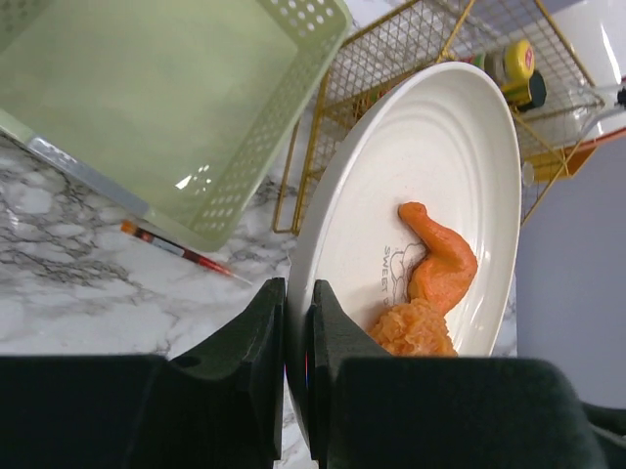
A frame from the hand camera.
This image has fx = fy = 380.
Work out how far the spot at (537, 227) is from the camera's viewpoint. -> Approximately 0.79 m.
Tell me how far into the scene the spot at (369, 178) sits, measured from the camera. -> Approximately 0.16 m.
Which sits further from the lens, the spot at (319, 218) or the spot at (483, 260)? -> The spot at (483, 260).
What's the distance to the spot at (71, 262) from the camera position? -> Approximately 0.32 m.
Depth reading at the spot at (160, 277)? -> Approximately 0.36 m.
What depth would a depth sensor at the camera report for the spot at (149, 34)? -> Approximately 0.35 m.
